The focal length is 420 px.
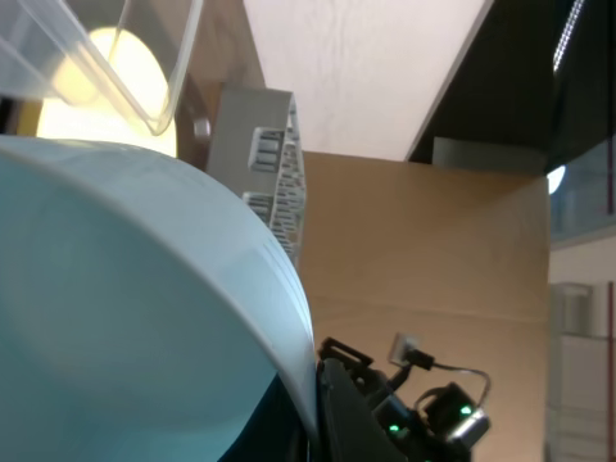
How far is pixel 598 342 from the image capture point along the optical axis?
2357mm

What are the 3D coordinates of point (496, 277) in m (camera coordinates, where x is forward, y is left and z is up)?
(1.108, -0.501, -0.125)

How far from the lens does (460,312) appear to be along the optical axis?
1.099 m

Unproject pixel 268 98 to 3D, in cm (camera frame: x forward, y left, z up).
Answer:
(59.7, 5.6, 19.0)

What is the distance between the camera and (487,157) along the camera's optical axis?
45.22 inches

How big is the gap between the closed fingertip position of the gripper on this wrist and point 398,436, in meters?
0.512

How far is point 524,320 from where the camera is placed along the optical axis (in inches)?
42.70

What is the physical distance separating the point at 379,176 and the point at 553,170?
0.478 m

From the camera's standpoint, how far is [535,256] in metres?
1.111

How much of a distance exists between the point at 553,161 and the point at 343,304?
0.704m

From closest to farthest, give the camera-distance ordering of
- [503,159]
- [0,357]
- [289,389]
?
[289,389] → [0,357] → [503,159]

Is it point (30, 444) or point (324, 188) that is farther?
point (324, 188)

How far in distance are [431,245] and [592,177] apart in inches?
50.28

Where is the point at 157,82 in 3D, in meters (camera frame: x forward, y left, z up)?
(0.188, 0.068, 0.067)

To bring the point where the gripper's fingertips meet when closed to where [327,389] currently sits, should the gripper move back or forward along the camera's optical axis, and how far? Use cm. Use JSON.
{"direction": "back", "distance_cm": 2.0}

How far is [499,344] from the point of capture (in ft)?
3.534

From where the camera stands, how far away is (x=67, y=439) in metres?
0.130

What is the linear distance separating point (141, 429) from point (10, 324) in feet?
0.176

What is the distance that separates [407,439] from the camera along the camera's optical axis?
1.762ft

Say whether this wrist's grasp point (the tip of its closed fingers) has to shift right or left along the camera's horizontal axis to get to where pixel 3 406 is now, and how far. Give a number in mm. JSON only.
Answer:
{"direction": "left", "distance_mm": 87}

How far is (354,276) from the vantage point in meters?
1.138

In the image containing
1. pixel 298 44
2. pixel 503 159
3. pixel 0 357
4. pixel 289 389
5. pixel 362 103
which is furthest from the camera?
pixel 503 159

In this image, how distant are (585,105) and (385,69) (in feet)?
1.624

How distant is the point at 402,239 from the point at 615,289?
1591mm

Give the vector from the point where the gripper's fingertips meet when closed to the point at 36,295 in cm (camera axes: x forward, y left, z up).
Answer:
(2.5, 7.8, 1.5)

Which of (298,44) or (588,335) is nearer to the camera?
(298,44)

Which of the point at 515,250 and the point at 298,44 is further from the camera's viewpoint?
the point at 515,250
